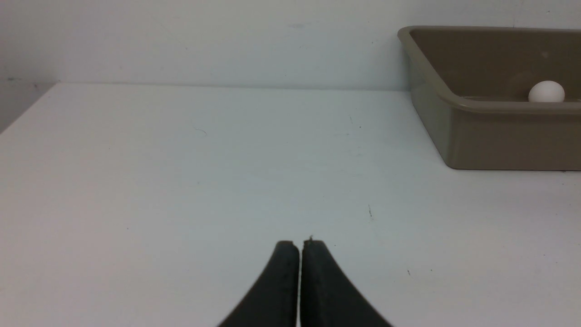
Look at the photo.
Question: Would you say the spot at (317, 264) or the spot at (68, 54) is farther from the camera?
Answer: spot at (68, 54)

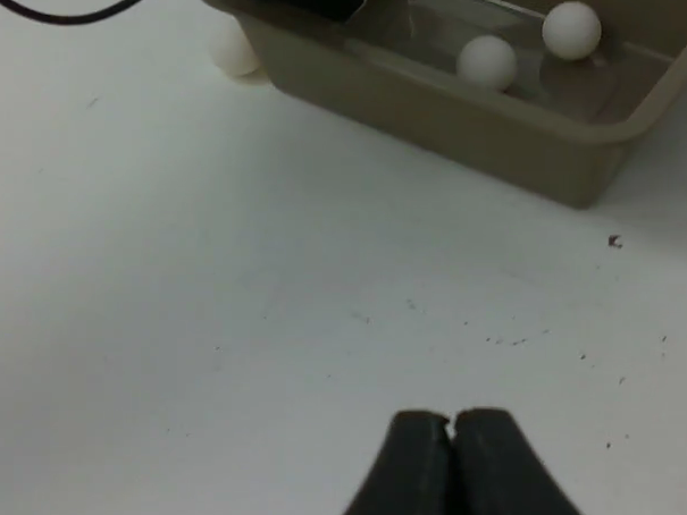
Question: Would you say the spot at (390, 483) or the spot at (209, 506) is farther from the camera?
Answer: spot at (209, 506)

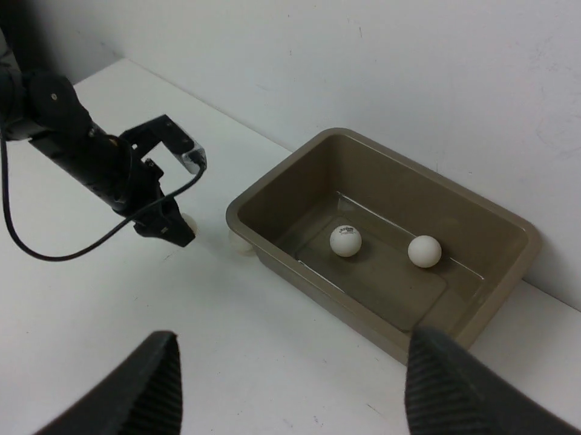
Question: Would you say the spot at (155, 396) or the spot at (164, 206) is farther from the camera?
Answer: spot at (164, 206)

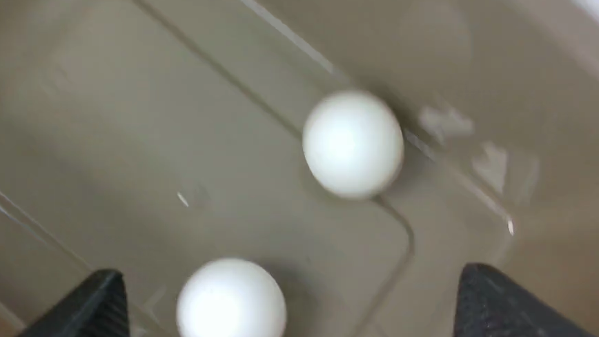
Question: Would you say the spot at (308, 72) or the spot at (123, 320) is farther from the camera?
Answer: spot at (308, 72)

